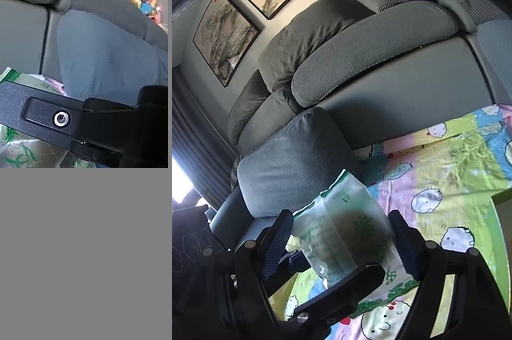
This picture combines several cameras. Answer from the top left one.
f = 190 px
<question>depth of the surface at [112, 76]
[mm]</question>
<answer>701 mm</answer>
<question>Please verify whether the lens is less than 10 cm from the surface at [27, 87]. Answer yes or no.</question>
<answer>yes</answer>
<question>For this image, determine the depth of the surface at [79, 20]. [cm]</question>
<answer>64.2 cm</answer>
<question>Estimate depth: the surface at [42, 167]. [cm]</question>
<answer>8.3 cm</answer>
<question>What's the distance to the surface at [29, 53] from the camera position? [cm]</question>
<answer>67.2 cm</answer>
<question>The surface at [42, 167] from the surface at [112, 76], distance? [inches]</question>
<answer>25.0 in</answer>
